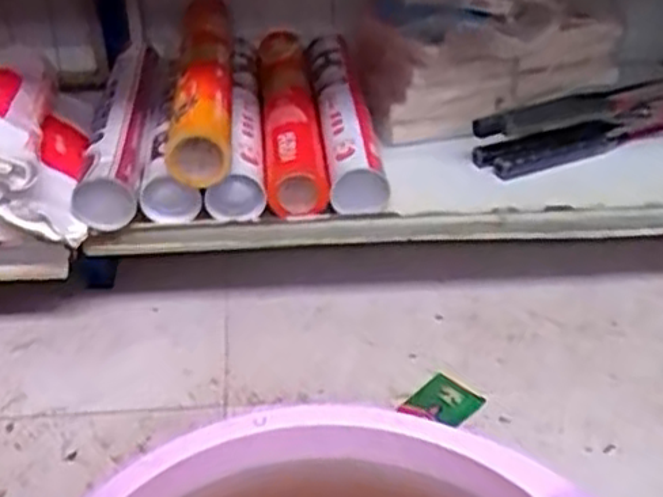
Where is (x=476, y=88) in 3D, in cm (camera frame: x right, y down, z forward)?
(17.0, -18.8, 99.2)

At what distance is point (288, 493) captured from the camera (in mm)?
1293

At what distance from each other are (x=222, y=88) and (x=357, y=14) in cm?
24.8

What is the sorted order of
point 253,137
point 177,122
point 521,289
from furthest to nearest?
point 521,289 → point 253,137 → point 177,122

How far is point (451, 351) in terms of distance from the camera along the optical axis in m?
0.938

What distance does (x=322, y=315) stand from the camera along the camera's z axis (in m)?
0.953

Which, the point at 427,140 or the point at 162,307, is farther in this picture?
the point at 427,140

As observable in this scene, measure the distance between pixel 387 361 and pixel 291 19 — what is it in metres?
0.482

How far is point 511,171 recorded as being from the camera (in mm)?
962

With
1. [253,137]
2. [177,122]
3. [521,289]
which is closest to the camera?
[177,122]

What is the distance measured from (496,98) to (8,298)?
0.613m

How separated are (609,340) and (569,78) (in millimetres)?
437

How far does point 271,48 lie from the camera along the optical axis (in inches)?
43.04

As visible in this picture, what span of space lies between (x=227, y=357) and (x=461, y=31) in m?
0.478

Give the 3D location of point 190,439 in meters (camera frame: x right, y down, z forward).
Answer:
(-0.098, 0.133, 0.582)

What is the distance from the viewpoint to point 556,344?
3.010ft

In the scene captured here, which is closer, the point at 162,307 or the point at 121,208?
the point at 121,208

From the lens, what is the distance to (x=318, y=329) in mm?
928

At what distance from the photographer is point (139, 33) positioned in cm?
107.7

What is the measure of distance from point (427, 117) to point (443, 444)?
0.555 m

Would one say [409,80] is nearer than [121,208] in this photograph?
No

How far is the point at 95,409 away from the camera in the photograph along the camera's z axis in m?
0.815

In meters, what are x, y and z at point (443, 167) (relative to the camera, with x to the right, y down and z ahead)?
(0.138, -0.099, 1.037)
